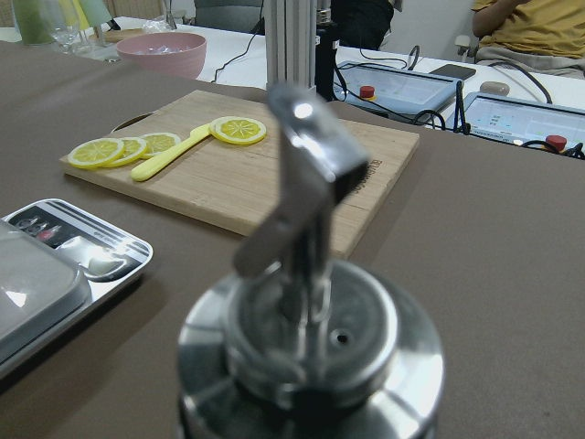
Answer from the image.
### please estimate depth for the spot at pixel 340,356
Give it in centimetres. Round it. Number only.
12

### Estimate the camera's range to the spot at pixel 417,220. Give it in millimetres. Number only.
387

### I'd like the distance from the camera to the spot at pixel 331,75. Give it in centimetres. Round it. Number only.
69

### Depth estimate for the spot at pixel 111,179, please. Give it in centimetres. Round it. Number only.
42

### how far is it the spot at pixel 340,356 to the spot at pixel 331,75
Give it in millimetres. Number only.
635

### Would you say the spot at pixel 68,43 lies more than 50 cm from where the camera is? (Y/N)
Y

